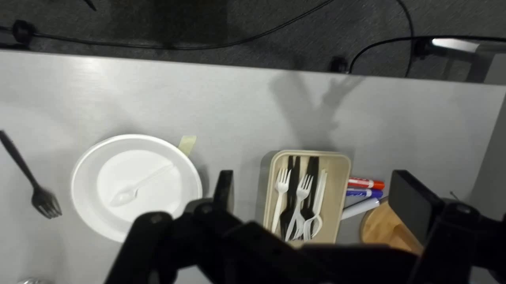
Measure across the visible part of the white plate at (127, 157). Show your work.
True span ≈ 21.9 cm
Edge pixels: (75, 207), (188, 158)
Span in pixels = √((188 - 75)² + (207 - 158)²) = 123 px
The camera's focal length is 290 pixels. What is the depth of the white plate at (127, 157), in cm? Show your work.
Distance from the camera = focal length · true span / span in pixels = 290 · 21.9 / 123 = 51.6 cm
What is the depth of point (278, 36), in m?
1.227
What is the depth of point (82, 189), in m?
0.516
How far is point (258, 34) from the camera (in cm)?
121.1
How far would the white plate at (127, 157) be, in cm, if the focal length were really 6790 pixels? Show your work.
Distance from the camera = focal length · true span / span in pixels = 6790 · 21.9 / 123 = 1209.0 cm
